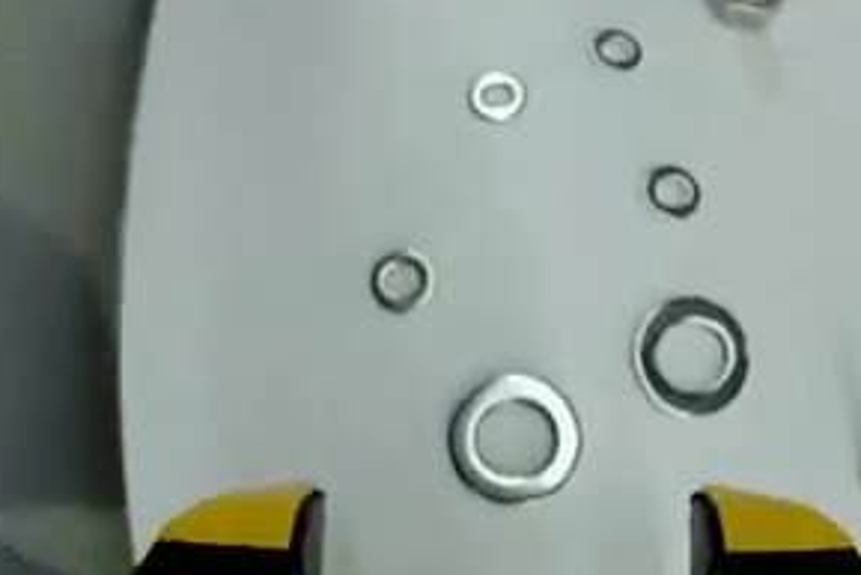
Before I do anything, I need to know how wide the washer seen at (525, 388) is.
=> 3.5 centimeters
